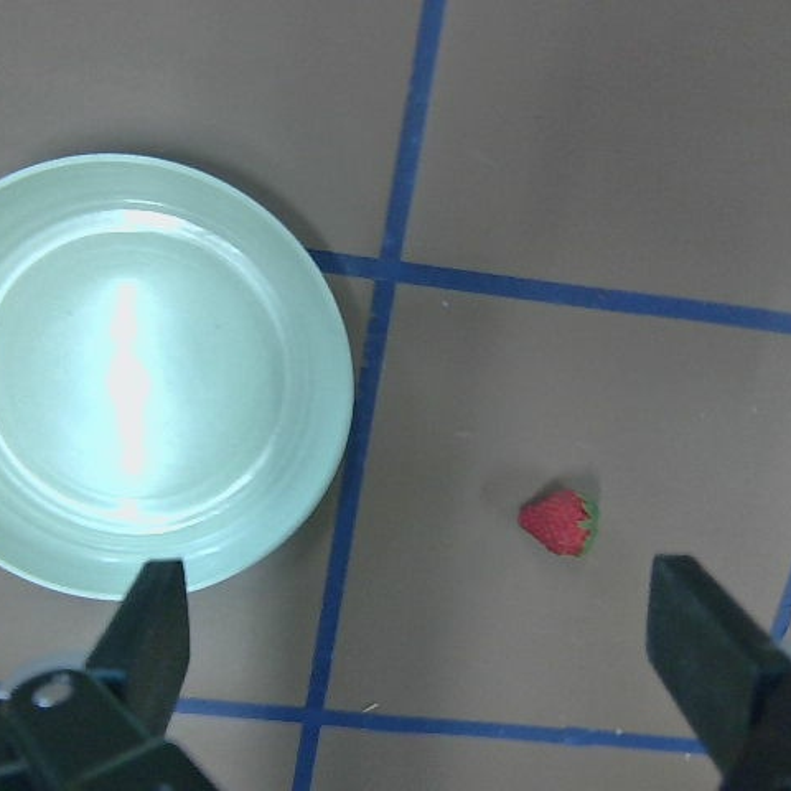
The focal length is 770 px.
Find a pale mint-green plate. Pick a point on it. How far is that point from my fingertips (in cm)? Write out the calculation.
Where the fingertips would meet: pixel (416, 579), depth ≈ 15.9 cm
Pale mint-green plate: pixel (119, 388), depth ≈ 35.0 cm
Ahead = object depth - fingertip depth = 35.0 - 15.9 = 19.1 cm
Right of the fingertips ≈ -12.1 cm
Down from the fingertips ≈ -4.1 cm
Straight-line distance = √(ahead² + right² + down²) = √(19.1² + (-12.1)² + (-4.1)²) = 23.0 cm
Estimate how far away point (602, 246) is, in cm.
35.2
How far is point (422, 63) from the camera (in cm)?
32.7
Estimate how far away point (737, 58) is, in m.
0.33
